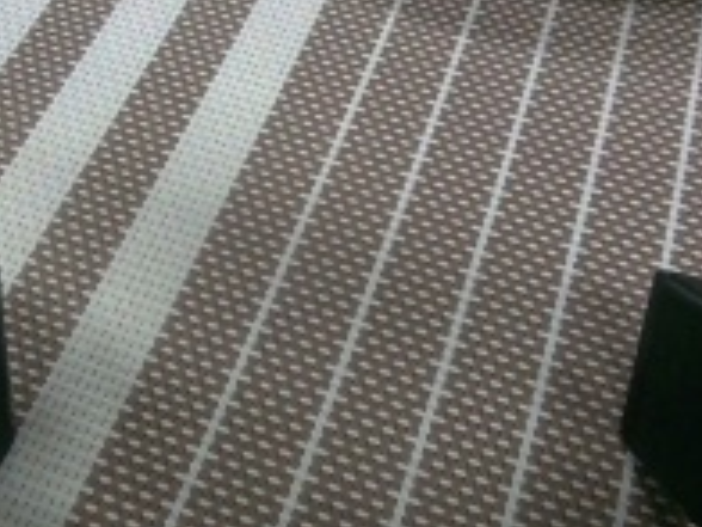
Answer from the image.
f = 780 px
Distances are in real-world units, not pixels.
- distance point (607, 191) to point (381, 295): 40 mm
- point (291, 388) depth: 103 mm
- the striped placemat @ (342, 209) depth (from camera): 118 mm
